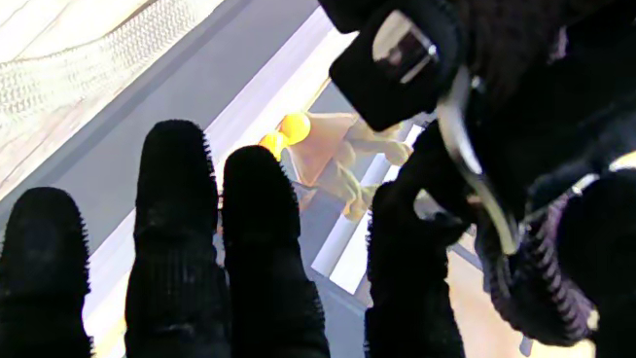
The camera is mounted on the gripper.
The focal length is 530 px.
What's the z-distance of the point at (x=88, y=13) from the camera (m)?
Around 0.322 metres.
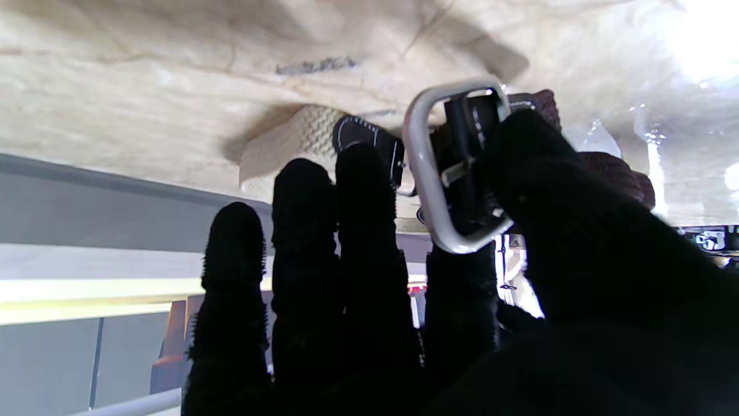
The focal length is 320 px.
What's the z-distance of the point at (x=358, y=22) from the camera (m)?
Around 0.119 metres.
